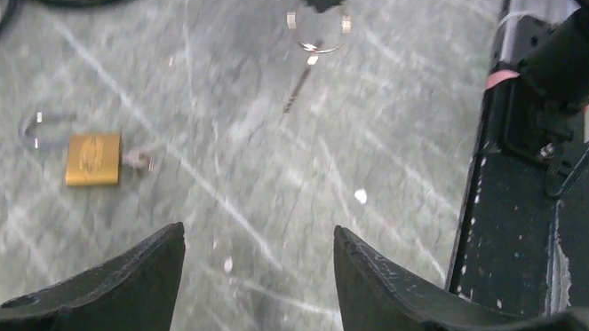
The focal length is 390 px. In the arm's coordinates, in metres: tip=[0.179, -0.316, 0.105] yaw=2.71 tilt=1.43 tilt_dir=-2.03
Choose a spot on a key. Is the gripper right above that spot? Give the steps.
Key: pixel (300, 83)
Spot straight below the gripper: (239, 296)
Gap right in the image ~ 0.040 m
Gap up in the image ~ 0.173 m
Image right, in the arm's axes = (cos(yaw), sin(yaw)) = (cos(2.71), sin(2.71)) = (-0.908, 0.418)
Image up, in the arm's axes = (-sin(yaw), cos(yaw)) = (-0.418, -0.908)
Move = gap right * image right + gap up * image up = 0.040 * (-0.908, 0.418) + 0.173 * (-0.418, -0.908) = (-0.109, -0.140) m
Target = tip + move = (0.179, -0.316) + (-0.109, -0.140) = (0.070, -0.456) m
Length of the move = sqrt((-0.109)**2 + (-0.140)**2) = 0.177 m
Lined up (within 0.02 m)? 0.177 >= 0.02, so no
